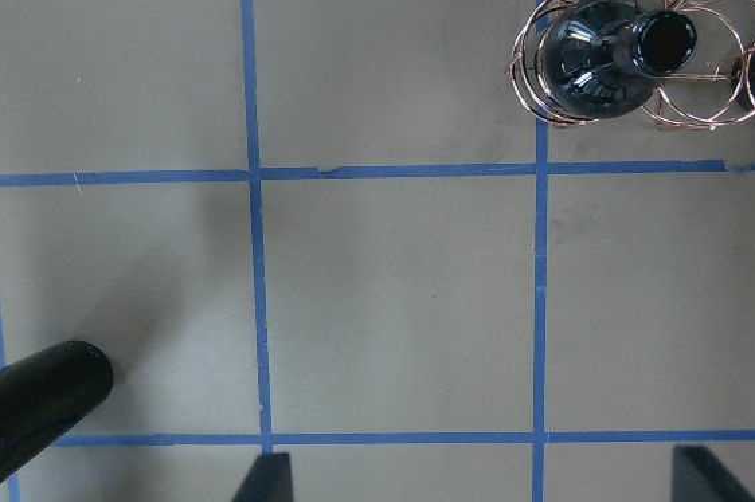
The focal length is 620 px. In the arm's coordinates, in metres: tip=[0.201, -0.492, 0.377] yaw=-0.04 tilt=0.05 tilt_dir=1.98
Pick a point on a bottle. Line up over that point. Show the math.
Bottle: pixel (603, 75)
Where the gripper would land: (456, 270)
Offset right in the image ≈ 0.081 m
Offset up in the image ≈ 0.130 m
Image right, in the arm's axes = (cos(yaw), sin(yaw)) = (cos(-0.04), sin(-0.04)) = (0.999, -0.040)
Image up, in the arm's axes = (-sin(yaw), cos(yaw)) = (0.040, 0.999)
Move = offset right · image right + offset up · image up = 0.081 · (0.999, -0.040) + 0.130 · (0.040, 0.999) = (0.086, 0.127) m
New position = tip + move = (0.201, -0.492) + (0.086, 0.127) = (0.287, -0.365) m
Length of the move = √(0.086² + 0.127²) = 0.153 m
Lined up already (within 0.02 m)? 0.153 ≥ 0.02, so no
